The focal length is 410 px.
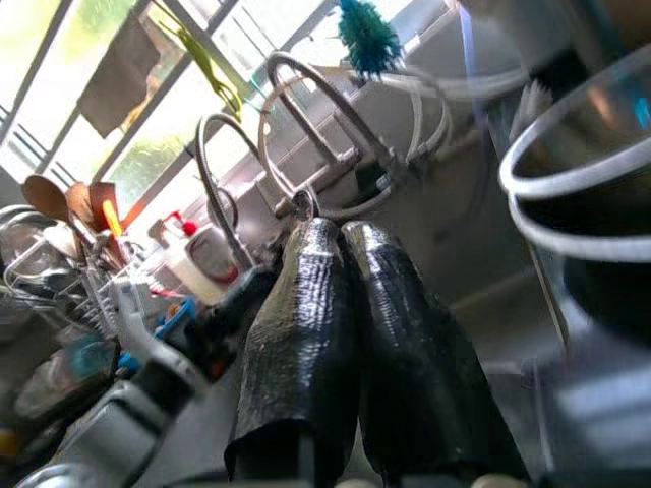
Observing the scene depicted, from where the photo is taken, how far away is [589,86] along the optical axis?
229mm

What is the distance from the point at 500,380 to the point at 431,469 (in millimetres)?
128

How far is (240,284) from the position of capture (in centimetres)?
35.4

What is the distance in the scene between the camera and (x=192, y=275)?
33.08 inches

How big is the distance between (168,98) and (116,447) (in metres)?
0.651

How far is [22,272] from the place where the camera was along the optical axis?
0.829m

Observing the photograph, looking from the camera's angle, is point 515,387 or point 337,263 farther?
point 515,387

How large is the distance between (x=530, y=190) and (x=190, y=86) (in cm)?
68.7

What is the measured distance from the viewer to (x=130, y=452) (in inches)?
10.94

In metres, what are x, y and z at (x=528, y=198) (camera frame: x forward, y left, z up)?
(0.211, -0.105, 0.019)

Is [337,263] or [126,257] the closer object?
[337,263]

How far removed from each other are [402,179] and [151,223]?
61.1 centimetres

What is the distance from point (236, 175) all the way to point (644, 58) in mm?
661

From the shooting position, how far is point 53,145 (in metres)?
0.910

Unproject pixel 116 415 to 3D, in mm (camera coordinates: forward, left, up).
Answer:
(285, 149, -128)

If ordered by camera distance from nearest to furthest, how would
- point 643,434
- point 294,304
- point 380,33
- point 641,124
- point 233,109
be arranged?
point 294,304
point 643,434
point 641,124
point 380,33
point 233,109

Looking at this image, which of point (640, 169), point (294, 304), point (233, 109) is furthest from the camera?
point (233, 109)

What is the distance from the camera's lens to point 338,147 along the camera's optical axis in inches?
24.69

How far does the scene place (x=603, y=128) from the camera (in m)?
0.219

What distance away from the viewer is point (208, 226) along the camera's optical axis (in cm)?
77.8

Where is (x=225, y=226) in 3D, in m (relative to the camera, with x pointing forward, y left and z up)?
(0.540, 0.135, 0.013)

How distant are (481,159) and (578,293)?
383 mm

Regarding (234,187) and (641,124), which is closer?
(641,124)
